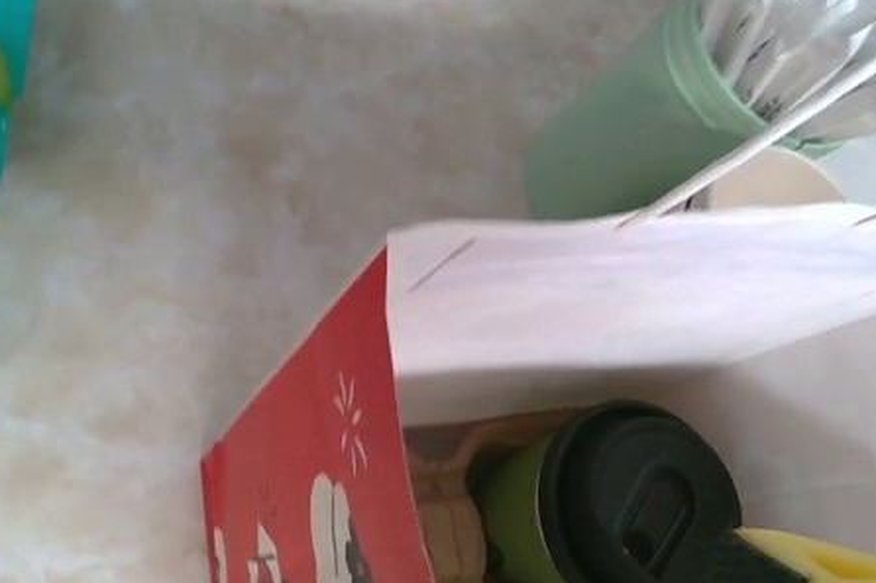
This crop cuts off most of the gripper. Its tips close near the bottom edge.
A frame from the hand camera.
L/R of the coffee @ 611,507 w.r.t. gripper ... Right.
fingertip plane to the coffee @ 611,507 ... 15.6 cm.
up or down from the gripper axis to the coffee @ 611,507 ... Down.
